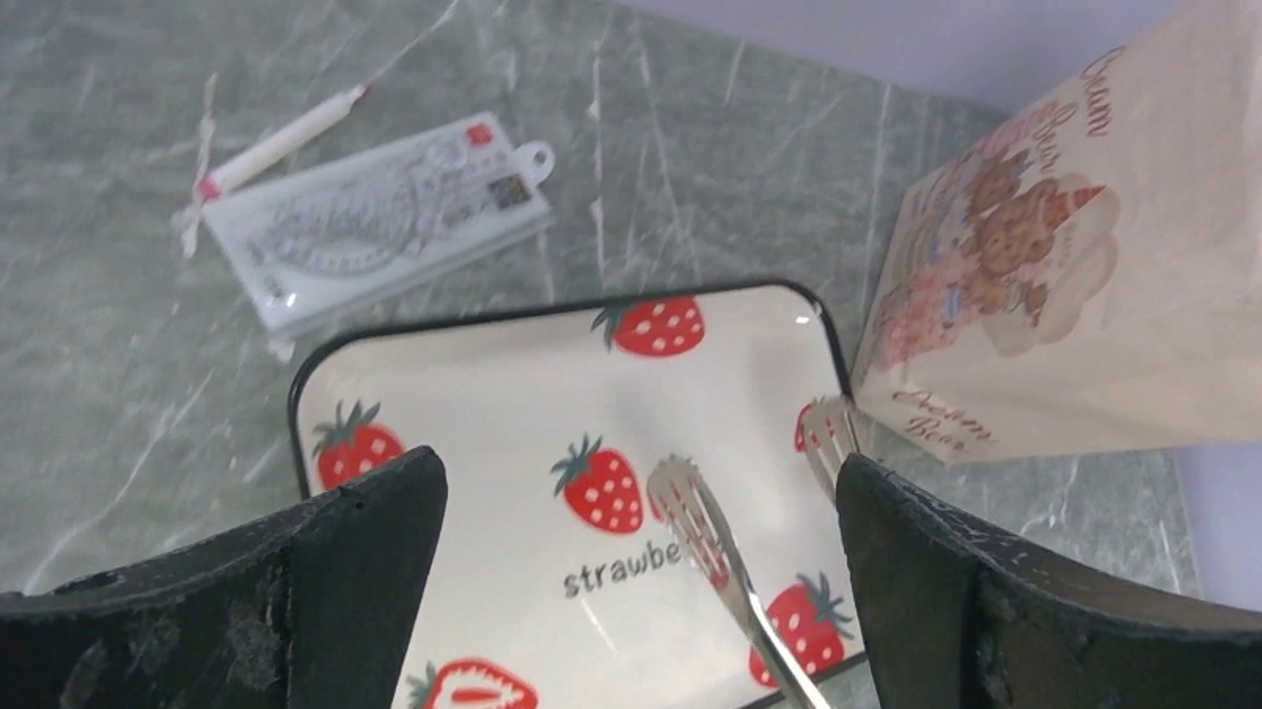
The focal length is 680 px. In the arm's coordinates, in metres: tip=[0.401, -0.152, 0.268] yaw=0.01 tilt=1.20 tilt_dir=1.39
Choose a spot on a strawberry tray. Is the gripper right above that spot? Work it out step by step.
Strawberry tray: at (580, 653)
Spot straight below the gripper: (454, 522)
Error right in the picture ≈ 0.076 m
Error up in the picture ≈ -0.071 m
Picture right, in the arm's axes = (cos(yaw), sin(yaw)) = (cos(0.01), sin(0.01)) = (1.000, 0.010)
Picture up, in the arm's axes = (-sin(yaw), cos(yaw)) = (-0.010, 1.000)
Move = error right × picture right + error up × picture up = 0.076 × (1.000, 0.010) + (-0.071) × (-0.010, 1.000) = (0.077, -0.070) m
Goal = tip + move = (0.401, -0.152) + (0.077, -0.070) = (0.478, -0.222) m
Length of the move = √(0.077² + (-0.070)²) = 0.104 m
Lined up (within 0.02 m)? 0.104 ≥ 0.02, so no
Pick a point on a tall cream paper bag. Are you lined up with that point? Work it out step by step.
Tall cream paper bag: at (1104, 310)
Spot straight below the gripper: (454, 522)
Error right in the picture ≈ 0.277 m
Error up in the picture ≈ 0.103 m
Picture right, in the arm's axes = (cos(yaw), sin(yaw)) = (cos(0.01), sin(0.01)) = (1.000, 0.010)
Picture up, in the arm's axes = (-sin(yaw), cos(yaw)) = (-0.010, 1.000)
Move = error right × picture right + error up × picture up = 0.277 × (1.000, 0.010) + 0.103 × (-0.010, 1.000) = (0.276, 0.106) m
Goal = tip + move = (0.401, -0.152) + (0.276, 0.106) = (0.677, -0.046) m
Length of the move = √(0.276² + 0.106²) = 0.296 m
Lined up (within 0.02 m)? 0.296 ≥ 0.02, so no
